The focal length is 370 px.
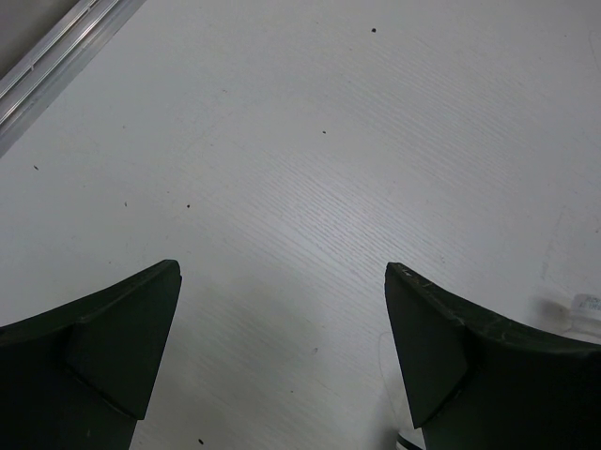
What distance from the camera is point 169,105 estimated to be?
0.27 metres

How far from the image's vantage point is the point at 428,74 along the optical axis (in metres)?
0.30

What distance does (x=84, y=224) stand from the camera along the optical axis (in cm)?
25.2

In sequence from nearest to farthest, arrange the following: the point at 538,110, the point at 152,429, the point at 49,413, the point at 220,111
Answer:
1. the point at 49,413
2. the point at 152,429
3. the point at 220,111
4. the point at 538,110

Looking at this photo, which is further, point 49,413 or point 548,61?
point 548,61

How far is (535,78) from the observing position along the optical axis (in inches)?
12.15

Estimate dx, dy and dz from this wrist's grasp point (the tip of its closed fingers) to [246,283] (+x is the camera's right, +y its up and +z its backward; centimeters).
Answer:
(-2.7, -2.2, -10.8)

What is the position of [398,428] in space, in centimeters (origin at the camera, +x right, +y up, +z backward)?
(7.2, -13.8, -25.1)

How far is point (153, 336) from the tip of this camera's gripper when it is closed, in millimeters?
53

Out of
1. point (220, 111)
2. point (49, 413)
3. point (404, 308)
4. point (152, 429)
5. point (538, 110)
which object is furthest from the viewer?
point (538, 110)

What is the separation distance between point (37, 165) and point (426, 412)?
0.28 metres

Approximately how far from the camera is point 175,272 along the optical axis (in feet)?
0.49

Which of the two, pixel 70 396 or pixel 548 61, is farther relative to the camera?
pixel 548 61

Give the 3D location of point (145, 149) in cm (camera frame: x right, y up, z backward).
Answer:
(-10.7, 5.7, -26.6)

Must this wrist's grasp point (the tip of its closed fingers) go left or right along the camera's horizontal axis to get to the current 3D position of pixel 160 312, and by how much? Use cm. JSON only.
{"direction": "left", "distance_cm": 4.2}

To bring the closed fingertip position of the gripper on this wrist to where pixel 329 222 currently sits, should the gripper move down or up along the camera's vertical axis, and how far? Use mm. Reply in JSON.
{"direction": "up", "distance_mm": 21}

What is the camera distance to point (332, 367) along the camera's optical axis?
0.25m

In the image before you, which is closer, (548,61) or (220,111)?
(220,111)

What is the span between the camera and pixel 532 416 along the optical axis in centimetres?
5.9

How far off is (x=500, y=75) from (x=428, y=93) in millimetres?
67

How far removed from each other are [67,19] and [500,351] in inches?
14.16

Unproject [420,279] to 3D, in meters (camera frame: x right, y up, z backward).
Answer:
(0.041, -0.017, -0.119)

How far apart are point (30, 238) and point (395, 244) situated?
255 millimetres

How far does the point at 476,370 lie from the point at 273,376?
0.20 meters

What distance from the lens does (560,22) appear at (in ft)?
1.05

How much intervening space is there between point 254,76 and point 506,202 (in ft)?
0.72

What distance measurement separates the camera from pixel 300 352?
253 mm
